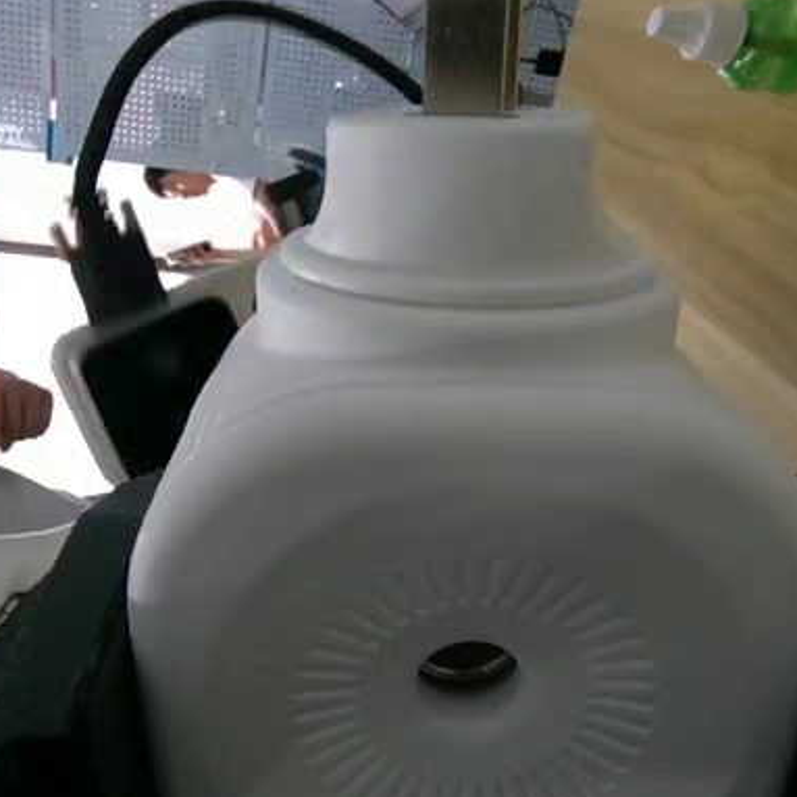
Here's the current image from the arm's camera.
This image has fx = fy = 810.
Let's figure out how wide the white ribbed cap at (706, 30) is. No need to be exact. 1 inch.
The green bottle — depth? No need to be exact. 14 inches.
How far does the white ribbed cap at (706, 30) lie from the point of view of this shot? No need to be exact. 14 inches.
